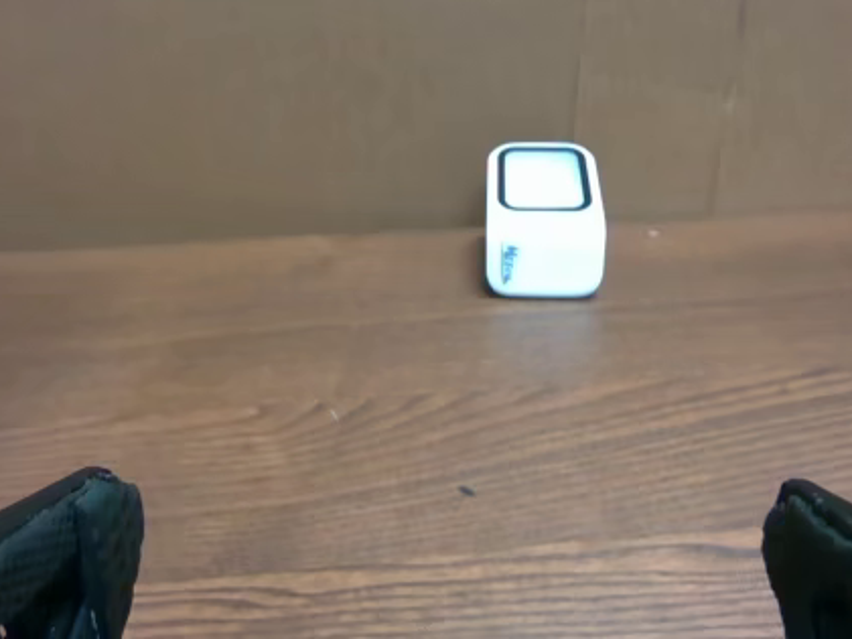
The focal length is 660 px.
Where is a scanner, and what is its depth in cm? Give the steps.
Location: (544, 220)
Endpoints: (485, 221), (605, 221)
Apparent span = 605 − 485 = 120 px
Real span ≈ 9.0 cm
Distance from the camera = focal length × real span ÷ apparent span = 660 × 9.0 ÷ 120 = 49.5 cm
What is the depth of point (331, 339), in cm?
46.8
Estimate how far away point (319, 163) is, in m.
0.615
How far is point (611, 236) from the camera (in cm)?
61.3
